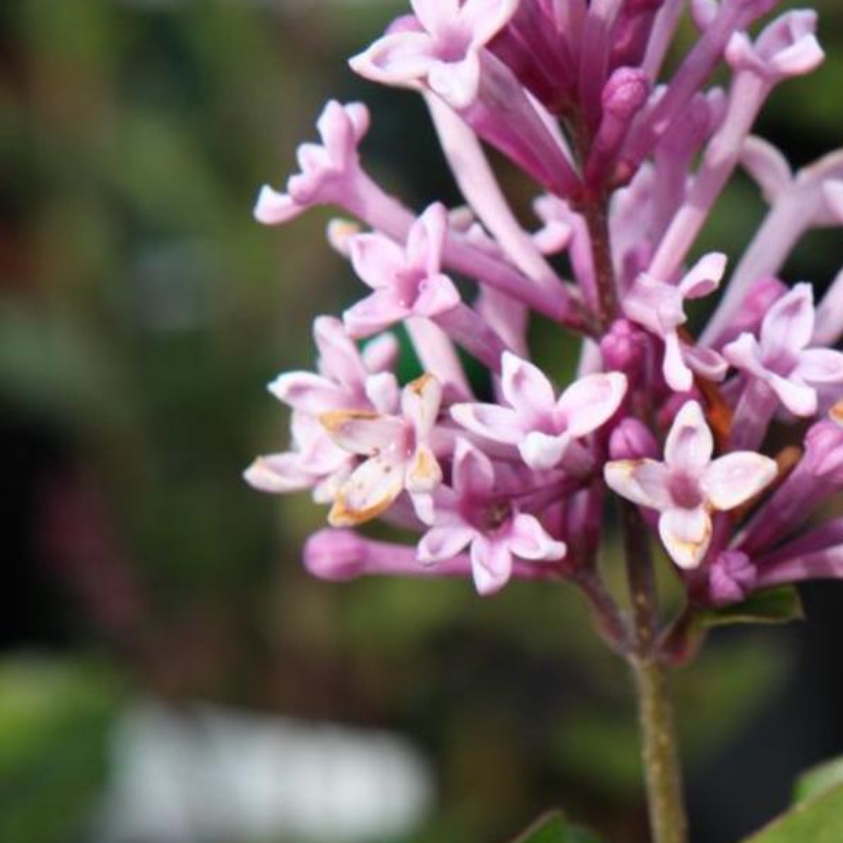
Give me the depth of the four-petaled flower at 542,412. (in cm) A rough figure will do. ~25 centimeters
